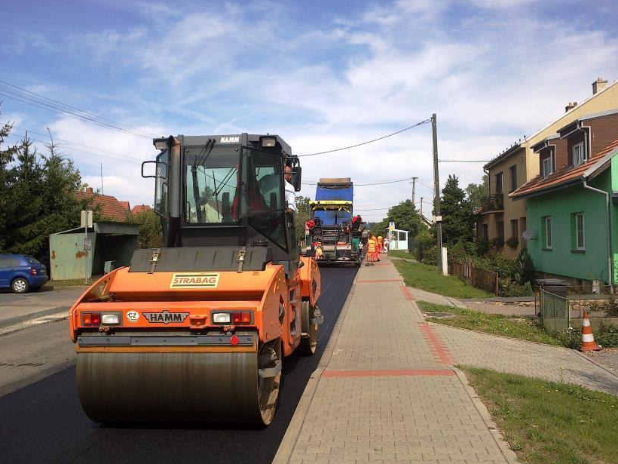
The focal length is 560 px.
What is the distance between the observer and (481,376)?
22.6ft

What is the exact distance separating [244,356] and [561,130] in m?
17.7

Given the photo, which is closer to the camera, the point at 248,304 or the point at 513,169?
the point at 248,304

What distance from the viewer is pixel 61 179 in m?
25.2

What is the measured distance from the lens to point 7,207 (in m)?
22.0

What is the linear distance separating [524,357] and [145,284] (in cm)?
653

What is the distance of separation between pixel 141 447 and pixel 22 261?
16.7m

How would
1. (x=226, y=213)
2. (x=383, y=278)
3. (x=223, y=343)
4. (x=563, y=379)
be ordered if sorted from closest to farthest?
1. (x=223, y=343)
2. (x=226, y=213)
3. (x=563, y=379)
4. (x=383, y=278)

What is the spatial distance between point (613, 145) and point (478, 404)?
13812 mm

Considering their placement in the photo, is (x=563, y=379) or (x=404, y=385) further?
(x=563, y=379)

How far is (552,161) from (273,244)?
1821cm

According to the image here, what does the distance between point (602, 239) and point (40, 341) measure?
14.6 meters

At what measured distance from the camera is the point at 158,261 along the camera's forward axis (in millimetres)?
5594

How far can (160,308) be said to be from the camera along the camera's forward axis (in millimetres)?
4810

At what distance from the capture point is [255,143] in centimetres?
646

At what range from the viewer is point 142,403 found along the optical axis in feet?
16.0

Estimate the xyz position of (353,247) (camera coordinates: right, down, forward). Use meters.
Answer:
(2.30, 0.78, 28.68)

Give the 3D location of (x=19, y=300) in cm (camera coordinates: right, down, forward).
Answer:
(-883, 209, 1694)

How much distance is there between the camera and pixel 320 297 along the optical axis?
16.4 meters

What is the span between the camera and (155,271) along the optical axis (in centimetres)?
549

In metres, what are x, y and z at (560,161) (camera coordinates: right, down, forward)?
(9.59, -2.67, 21.41)

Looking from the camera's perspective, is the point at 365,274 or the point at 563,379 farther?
the point at 365,274

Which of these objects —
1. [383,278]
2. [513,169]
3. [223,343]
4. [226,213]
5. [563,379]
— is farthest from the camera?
[513,169]
